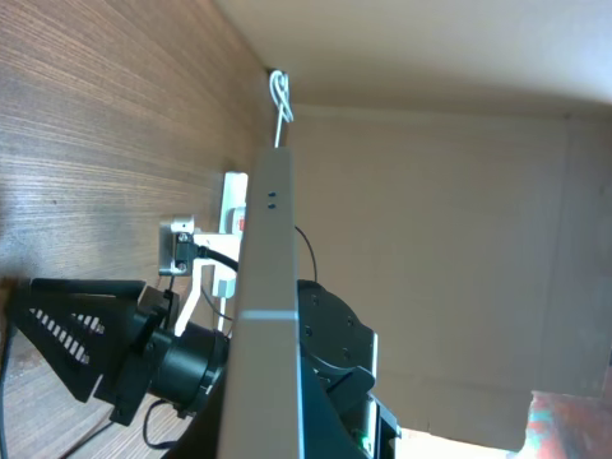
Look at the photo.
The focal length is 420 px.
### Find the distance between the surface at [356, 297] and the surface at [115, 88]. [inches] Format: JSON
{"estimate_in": 31.3}

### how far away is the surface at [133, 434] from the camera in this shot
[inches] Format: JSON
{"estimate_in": 17.7}

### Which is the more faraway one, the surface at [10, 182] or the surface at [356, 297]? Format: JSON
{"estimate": "surface at [356, 297]"}

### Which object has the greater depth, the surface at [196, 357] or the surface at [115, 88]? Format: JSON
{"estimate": "surface at [115, 88]"}

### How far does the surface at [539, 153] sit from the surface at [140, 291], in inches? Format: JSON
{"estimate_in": 37.7}

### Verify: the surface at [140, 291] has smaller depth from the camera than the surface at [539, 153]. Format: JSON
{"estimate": true}

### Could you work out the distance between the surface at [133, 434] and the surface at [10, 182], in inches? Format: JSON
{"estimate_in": 12.9}

